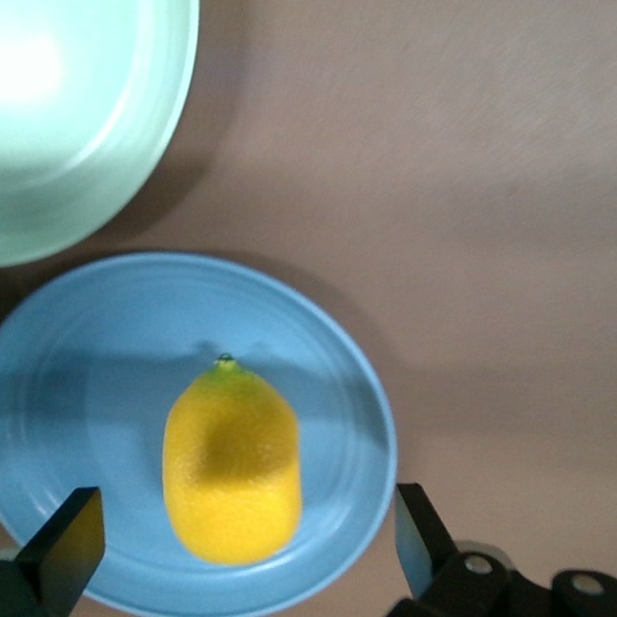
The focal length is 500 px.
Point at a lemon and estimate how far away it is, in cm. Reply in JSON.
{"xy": [233, 495], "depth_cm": 17.8}
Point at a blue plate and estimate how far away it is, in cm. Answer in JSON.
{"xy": [81, 375], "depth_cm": 22.8}
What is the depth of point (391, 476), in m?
0.22
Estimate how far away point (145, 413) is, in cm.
23.5
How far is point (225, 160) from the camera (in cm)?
20.9
